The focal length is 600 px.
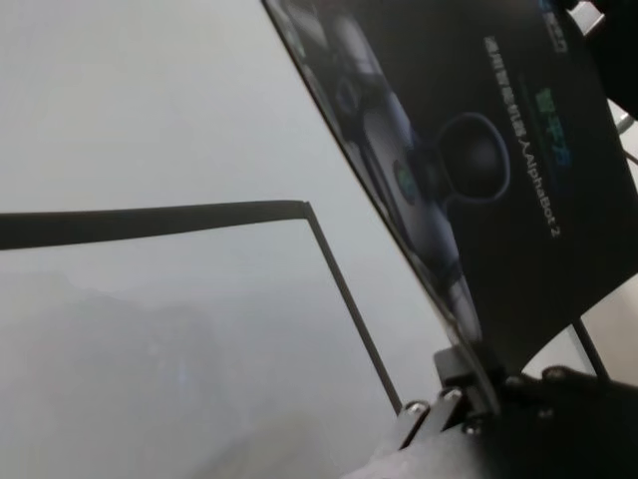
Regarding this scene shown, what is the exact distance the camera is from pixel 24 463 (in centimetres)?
20.6

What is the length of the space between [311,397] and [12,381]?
19.0cm

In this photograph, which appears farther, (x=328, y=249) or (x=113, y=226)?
(x=328, y=249)

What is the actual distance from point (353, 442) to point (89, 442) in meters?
0.20

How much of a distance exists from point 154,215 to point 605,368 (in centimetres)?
118.3

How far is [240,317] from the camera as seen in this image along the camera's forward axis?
13.28 inches

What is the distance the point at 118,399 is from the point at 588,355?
117.8 centimetres

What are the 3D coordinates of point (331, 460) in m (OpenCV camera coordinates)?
(0.003, 0.125, 0.360)

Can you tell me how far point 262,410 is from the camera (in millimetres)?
324

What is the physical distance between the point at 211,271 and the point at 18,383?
0.13 m

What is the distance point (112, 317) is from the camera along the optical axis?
0.858 feet

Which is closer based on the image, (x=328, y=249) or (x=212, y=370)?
(x=212, y=370)

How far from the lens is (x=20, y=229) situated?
0.24m

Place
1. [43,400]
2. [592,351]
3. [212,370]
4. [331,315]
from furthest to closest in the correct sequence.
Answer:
[592,351], [331,315], [212,370], [43,400]

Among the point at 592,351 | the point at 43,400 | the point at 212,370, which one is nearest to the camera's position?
the point at 43,400

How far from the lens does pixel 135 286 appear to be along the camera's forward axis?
27.8cm

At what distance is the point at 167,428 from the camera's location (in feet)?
0.87

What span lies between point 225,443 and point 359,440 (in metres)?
0.13

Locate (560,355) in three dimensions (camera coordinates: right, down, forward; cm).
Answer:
(46.0, 20.6, 118.5)

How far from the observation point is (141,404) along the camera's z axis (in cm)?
25.8

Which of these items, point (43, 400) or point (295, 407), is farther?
point (295, 407)

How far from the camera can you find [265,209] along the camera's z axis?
0.40m

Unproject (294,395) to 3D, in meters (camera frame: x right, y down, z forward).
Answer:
(-0.019, 0.085, 0.354)
